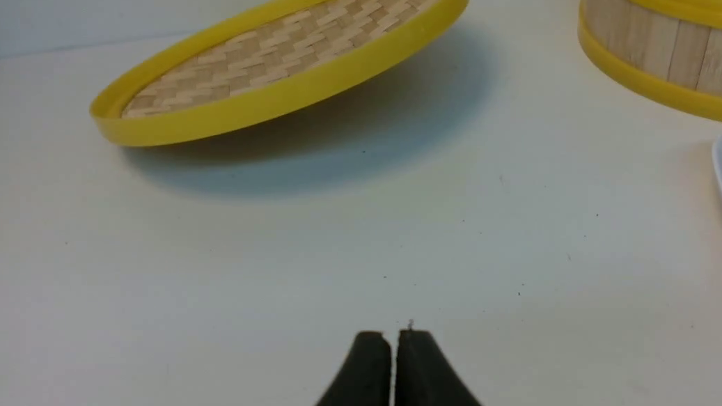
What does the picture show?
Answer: A pale tabletop seen from above a dark gripper, with a tilted woven round item, part of a wooden-looking container and a bit of a white object at the right edge.
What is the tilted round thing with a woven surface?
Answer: A woven lid or shallow tray
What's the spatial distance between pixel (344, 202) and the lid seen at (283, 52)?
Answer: approx 0.180 m
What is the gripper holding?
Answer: Nothing
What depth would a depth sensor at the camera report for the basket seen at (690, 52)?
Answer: I'd estimate 0.373 m.
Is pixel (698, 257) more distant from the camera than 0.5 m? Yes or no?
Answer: no
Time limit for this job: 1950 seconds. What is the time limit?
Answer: 1950 seconds
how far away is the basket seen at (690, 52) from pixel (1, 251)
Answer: About 0.418 m apart.
